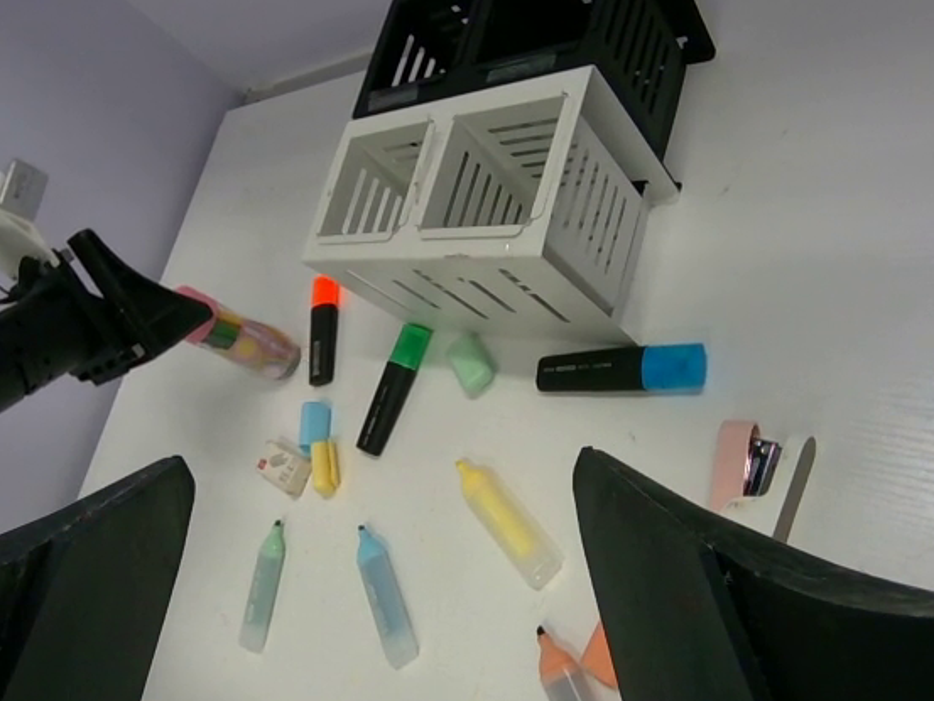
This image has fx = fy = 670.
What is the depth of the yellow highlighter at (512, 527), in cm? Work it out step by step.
Actual size ≈ 9.9 cm
Endpoints: (460, 460), (551, 577)
Size in pixels = √((551 - 460)² + (577 - 460)²) = 148 px
Depth = focal length × actual size / size in pixels = 670 × 9.9 / 148 = 44.8 cm
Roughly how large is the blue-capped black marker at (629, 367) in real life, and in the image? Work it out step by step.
Actual size ≈ 10.4 cm
Endpoints: (539, 367), (706, 367)
Size in pixels = 706 - 539 = 167 px
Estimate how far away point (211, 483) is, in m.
0.65
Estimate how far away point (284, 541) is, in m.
0.56
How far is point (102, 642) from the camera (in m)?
0.10
